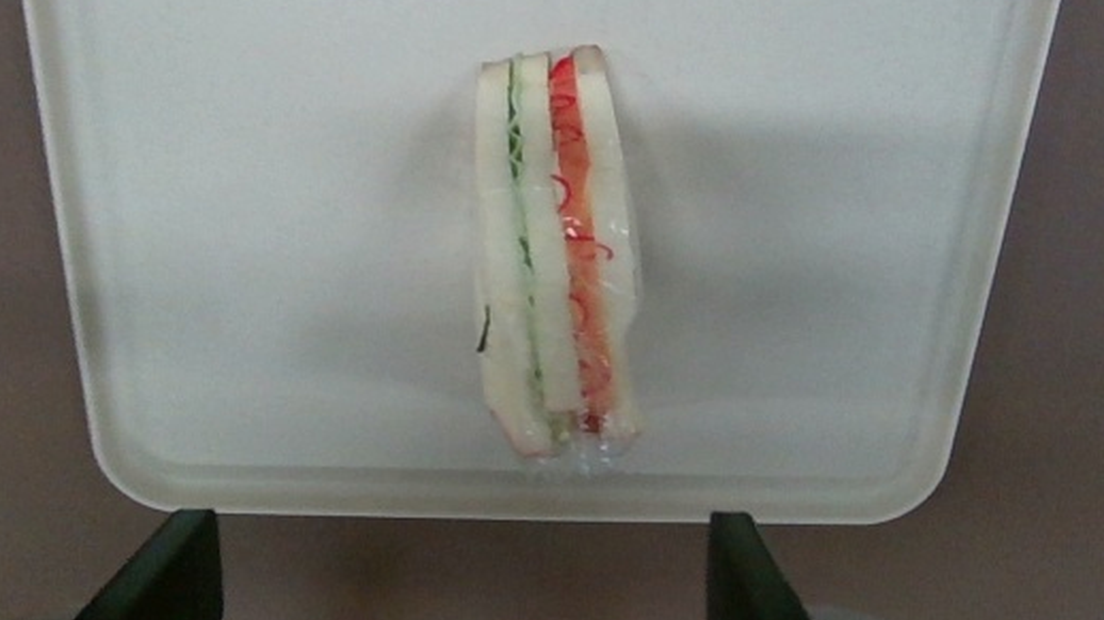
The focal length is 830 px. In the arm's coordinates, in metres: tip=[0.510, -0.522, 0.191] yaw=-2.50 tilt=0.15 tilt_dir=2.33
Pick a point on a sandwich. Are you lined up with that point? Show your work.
Sandwich: pixel (559, 256)
Where the gripper would land: (486, 294)
Error right in the picture ≈ 0.025 m
Error up in the picture ≈ 0.013 m
Picture right, in the arm's axes = (cos(yaw), sin(yaw)) = (cos(-2.50), sin(-2.50)) = (-0.801, -0.598)
Picture up, in the arm's axes = (-sin(yaw), cos(yaw)) = (0.598, -0.801)
Move = error right * picture right + error up * picture up = 0.025 * (-0.801, -0.598) + 0.013 * (0.598, -0.801) = (-0.012, -0.025) m
Target = tip + move = (0.510, -0.522) + (-0.012, -0.025) = (0.498, -0.547) m
Length of the move = sqrt((-0.012)^2 + (-0.025)^2) = 0.028 m
Lined up (within 0.02 m)? 0.028 >= 0.02, so no
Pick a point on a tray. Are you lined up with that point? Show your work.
Tray: pixel (231, 33)
Where the gripper would land: (486, 294)
Error right in the picture ≈ -0.095 m
Error up in the picture ≈ 0.085 m
Picture right, in the arm's axes = (cos(yaw), sin(yaw)) = (cos(-2.50), sin(-2.50)) = (-0.801, -0.598)
Picture up, in the arm's axes = (-sin(yaw), cos(yaw)) = (0.598, -0.801)
Move = error right * picture right + error up * picture up = -0.095 * (-0.801, -0.598) + 0.085 * (0.598, -0.801) = (0.127, -0.011) m
Target = tip + move = (0.510, -0.522) + (0.127, -0.011) = (0.637, -0.533) m
Length of the move = sqrt(0.127^2 + (-0.011)^2) = 0.127 m
Lined up (within 0.02 m)? 0.127 >= 0.02, so no
